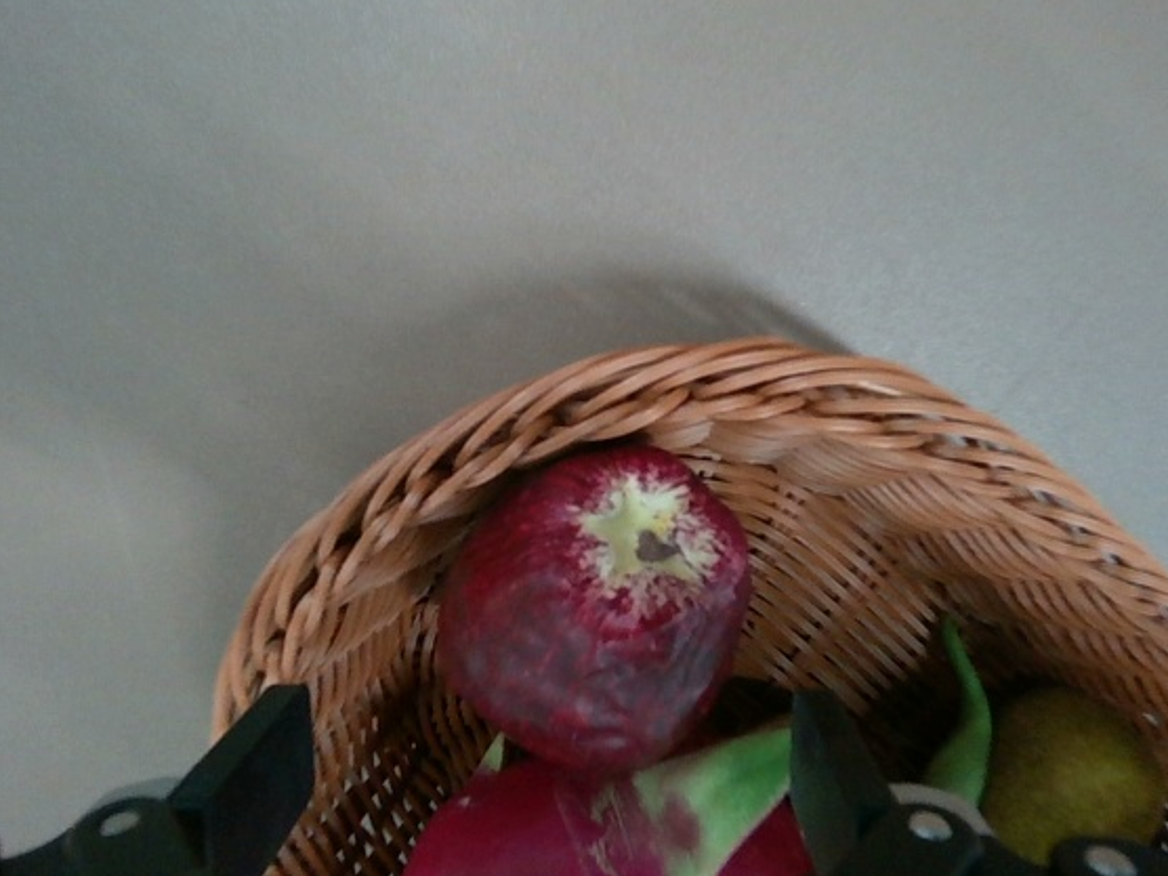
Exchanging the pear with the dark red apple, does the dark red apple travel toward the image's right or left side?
right
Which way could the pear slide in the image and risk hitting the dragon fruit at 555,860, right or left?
left
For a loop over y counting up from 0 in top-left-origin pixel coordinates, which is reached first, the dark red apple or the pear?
the dark red apple
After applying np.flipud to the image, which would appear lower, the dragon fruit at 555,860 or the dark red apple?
the dark red apple
